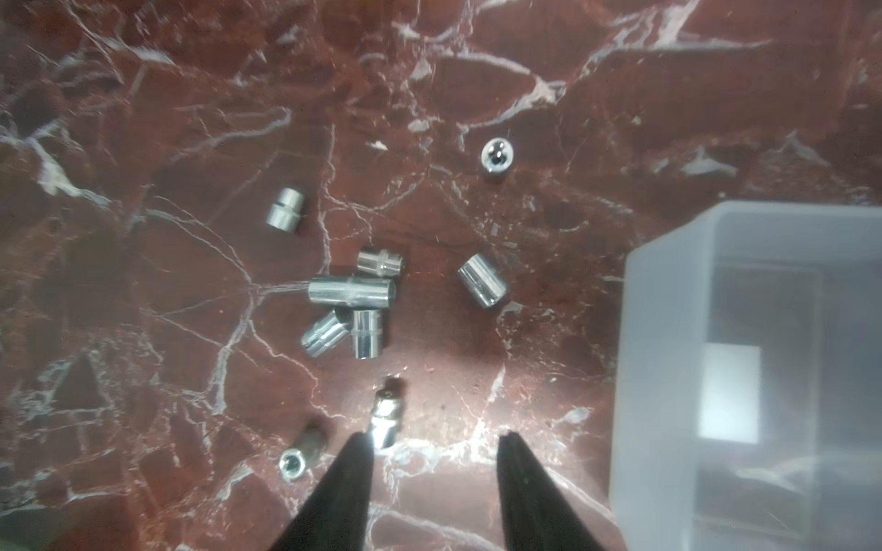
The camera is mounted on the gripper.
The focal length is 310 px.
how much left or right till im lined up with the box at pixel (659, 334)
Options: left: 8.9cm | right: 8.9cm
right: 8.9cm
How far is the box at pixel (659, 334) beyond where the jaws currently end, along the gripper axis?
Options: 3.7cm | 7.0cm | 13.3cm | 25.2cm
3.7cm
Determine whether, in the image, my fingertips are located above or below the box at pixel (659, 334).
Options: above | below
below
